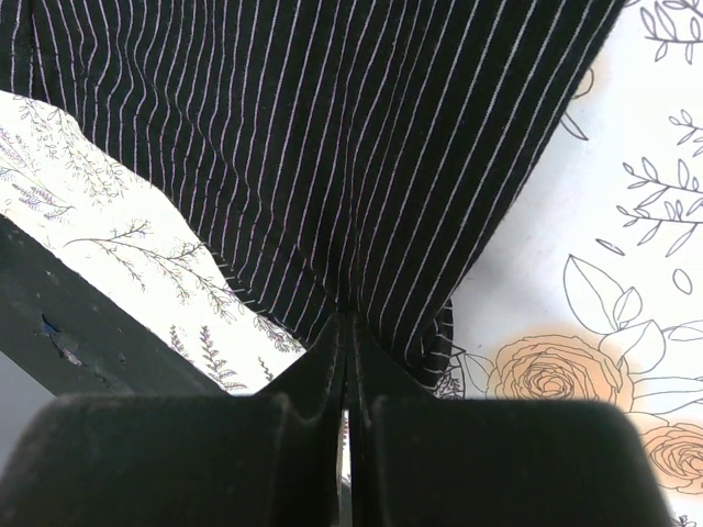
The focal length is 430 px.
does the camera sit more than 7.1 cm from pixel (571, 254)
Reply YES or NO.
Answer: YES
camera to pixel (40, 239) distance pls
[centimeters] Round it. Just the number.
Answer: 21
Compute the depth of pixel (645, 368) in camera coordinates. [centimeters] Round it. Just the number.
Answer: 12
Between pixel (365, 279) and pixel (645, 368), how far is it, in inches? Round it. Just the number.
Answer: 3
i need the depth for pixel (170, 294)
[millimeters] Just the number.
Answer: 189
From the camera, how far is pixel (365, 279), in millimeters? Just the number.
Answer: 135
